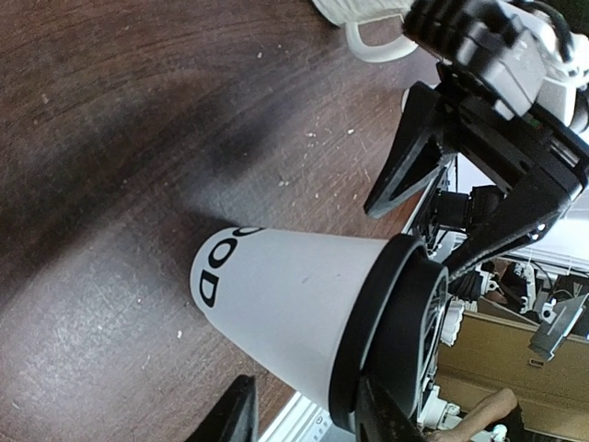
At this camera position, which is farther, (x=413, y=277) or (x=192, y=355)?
(x=192, y=355)

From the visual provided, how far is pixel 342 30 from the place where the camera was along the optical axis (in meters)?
0.244

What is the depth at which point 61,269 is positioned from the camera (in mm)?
110

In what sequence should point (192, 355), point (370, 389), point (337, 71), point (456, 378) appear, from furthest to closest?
1. point (456, 378)
2. point (337, 71)
3. point (192, 355)
4. point (370, 389)

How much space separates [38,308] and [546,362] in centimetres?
309.6

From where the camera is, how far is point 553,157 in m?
0.101

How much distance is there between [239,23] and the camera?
16.1 centimetres

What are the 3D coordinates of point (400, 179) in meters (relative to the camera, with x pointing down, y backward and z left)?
(-0.028, -0.164, -0.054)

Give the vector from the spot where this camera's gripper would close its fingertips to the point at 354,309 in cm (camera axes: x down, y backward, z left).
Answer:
(-2.8, -0.2, -1.5)

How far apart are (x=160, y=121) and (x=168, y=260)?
2.89 inches

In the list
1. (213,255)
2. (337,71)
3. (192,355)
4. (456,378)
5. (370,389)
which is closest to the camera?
(370,389)

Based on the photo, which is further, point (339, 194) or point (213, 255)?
point (339, 194)

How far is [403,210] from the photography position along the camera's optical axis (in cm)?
41.9

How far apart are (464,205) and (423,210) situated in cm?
8.0

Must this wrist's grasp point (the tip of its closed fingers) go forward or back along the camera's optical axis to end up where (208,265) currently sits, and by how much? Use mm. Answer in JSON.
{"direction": "forward", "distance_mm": 60}

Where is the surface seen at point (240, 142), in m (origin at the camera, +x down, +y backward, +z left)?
(-0.053, -0.182, 0.038)

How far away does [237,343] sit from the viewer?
0.459 feet

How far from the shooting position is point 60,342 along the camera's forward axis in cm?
11.0

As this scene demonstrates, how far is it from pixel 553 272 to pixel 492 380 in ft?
7.166

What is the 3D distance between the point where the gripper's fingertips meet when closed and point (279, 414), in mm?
211

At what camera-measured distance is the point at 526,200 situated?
10.7 cm

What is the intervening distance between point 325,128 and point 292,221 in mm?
83

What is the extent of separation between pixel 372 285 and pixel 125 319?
126mm

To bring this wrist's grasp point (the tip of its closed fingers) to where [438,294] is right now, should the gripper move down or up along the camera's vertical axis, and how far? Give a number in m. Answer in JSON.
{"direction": "up", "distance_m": 0.030}

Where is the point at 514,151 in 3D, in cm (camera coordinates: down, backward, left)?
(-3.5, -11.4, -9.6)

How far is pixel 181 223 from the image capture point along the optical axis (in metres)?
0.160

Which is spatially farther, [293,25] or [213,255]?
[293,25]
